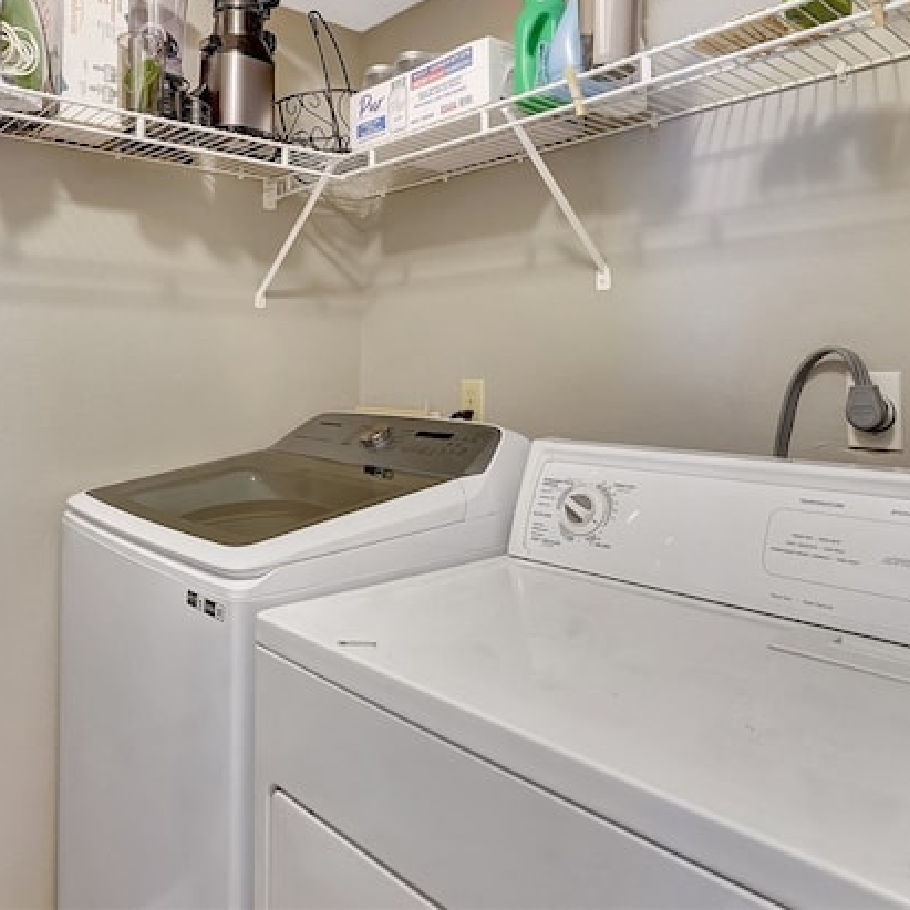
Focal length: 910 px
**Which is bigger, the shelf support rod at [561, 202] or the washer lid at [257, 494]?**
washer lid

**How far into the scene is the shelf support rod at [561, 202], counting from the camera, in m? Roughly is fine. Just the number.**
1.5

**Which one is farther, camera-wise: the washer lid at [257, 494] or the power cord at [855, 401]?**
washer lid

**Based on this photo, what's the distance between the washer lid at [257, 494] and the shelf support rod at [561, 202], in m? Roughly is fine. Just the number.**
0.7

